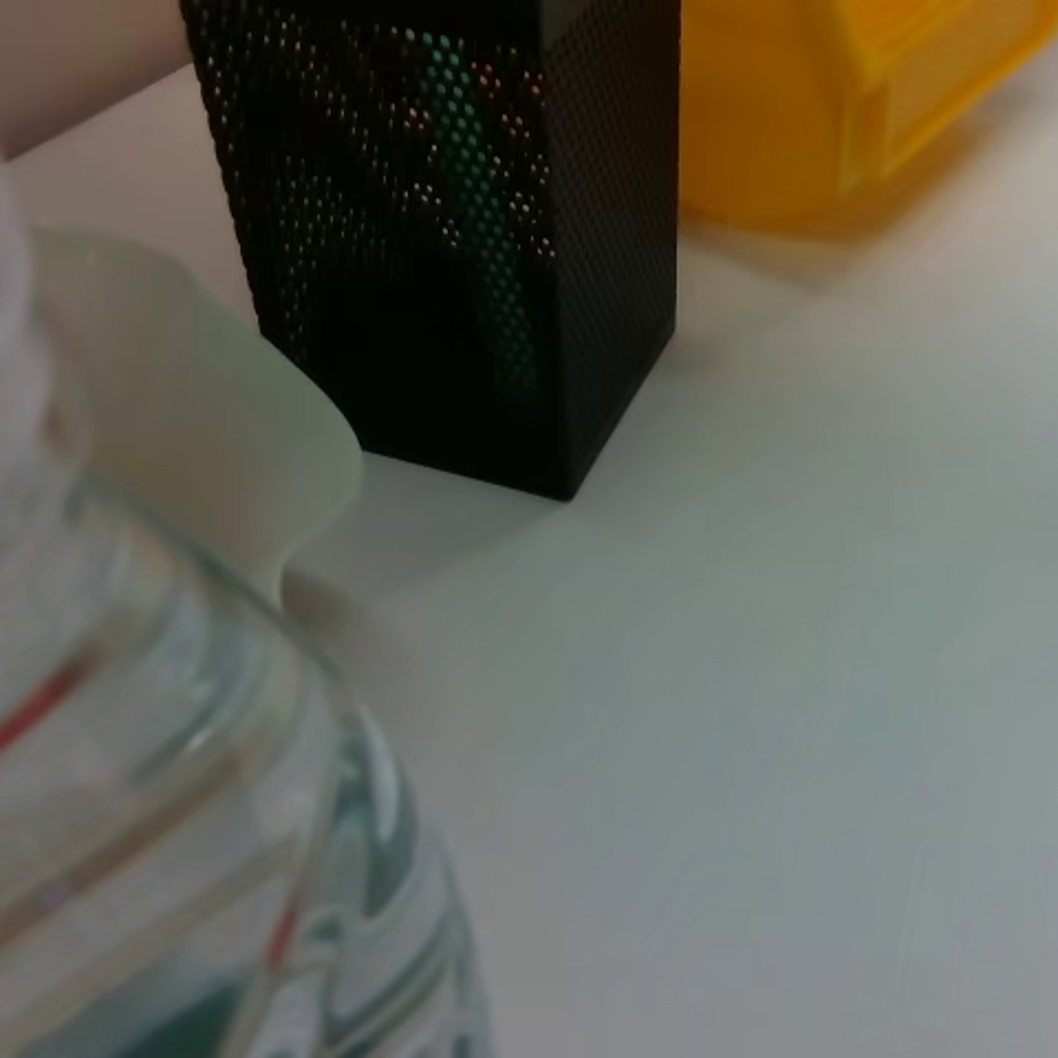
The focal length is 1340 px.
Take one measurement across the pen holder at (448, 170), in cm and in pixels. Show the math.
True span ~ 9.6 cm
Edge pixels: (241, 249), (675, 249)
Span in the image = 675 - 241 = 434 px
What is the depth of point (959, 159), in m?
0.40
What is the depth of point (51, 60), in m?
0.40
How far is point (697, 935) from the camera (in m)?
0.22
